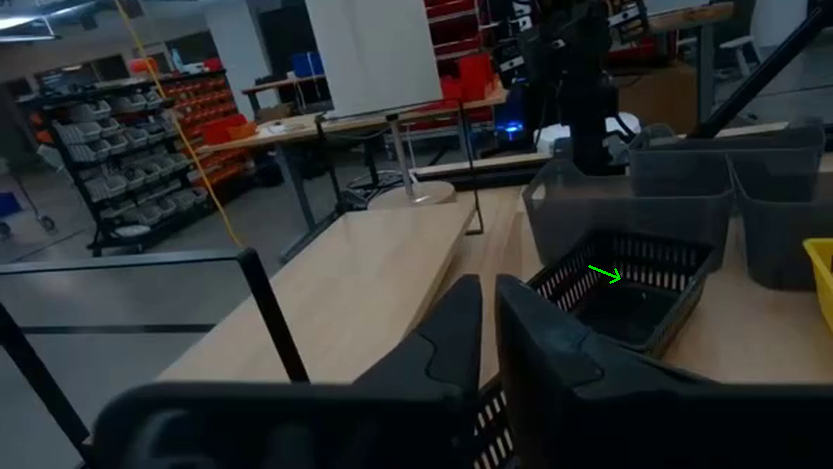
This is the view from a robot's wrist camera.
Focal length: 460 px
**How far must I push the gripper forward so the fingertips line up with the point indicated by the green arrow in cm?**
Around 30.6 cm.

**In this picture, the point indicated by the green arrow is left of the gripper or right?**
Right.

